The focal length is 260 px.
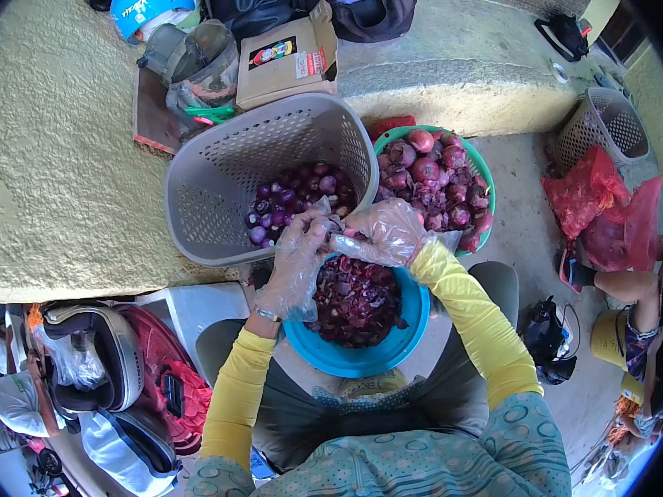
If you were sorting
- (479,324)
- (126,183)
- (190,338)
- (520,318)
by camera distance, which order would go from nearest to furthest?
(479,324) < (126,183) < (190,338) < (520,318)

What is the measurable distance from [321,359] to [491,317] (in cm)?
50.1

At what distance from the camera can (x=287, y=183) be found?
0.820m

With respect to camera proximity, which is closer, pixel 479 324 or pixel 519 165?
pixel 479 324

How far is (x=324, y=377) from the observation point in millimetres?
822

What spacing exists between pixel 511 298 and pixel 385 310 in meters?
0.442

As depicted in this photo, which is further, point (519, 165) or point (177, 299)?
point (519, 165)

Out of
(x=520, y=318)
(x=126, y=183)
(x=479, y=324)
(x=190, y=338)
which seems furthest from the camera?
(x=520, y=318)

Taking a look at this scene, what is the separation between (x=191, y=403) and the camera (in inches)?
16.79

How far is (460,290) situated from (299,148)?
0.586m

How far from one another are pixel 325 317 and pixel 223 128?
1.936ft

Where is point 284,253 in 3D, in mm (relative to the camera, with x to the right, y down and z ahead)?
(-62, 7, 339)

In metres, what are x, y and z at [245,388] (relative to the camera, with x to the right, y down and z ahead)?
(-0.121, 0.202, 0.313)

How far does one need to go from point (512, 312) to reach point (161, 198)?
2.505ft

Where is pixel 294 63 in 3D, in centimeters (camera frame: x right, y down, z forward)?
(-7.3, -39.8, 44.2)

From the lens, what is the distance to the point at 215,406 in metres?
0.295

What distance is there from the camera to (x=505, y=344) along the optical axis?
0.264m

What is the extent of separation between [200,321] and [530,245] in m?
1.136

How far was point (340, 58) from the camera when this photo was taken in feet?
1.776

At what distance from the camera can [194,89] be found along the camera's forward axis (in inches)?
17.70

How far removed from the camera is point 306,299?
1.082 ft

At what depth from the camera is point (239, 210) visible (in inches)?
32.67

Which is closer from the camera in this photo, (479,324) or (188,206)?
(479,324)
